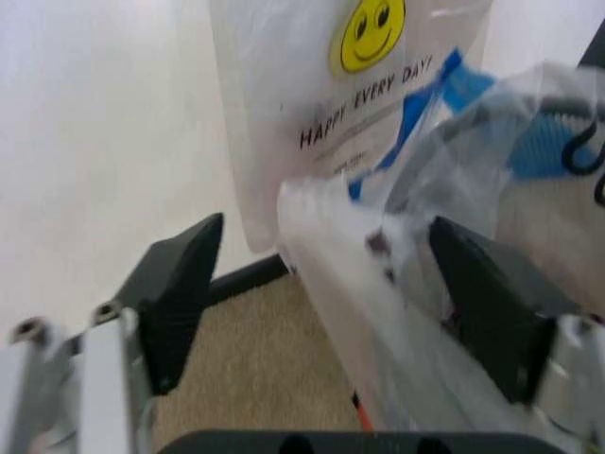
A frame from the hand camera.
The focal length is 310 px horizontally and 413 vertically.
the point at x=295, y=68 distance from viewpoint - 28.7 centimeters
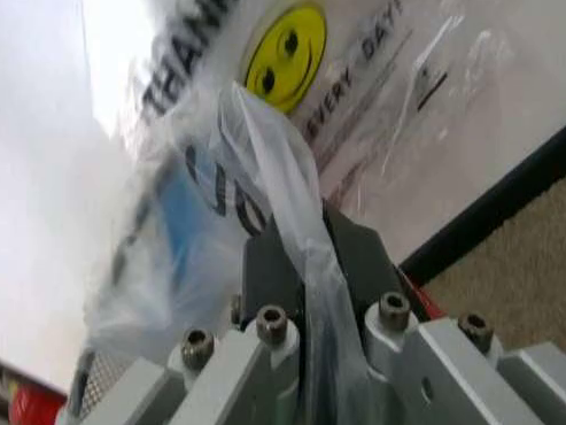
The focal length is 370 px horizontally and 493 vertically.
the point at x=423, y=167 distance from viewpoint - 48.5 centimeters
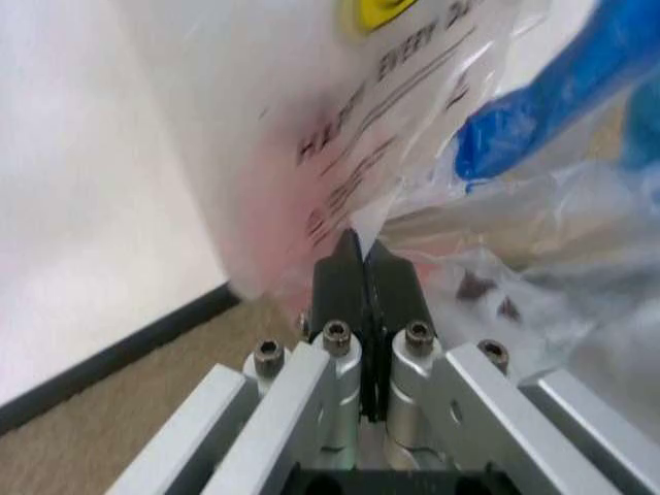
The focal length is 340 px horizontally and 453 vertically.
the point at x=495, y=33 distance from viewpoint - 33.2 centimeters
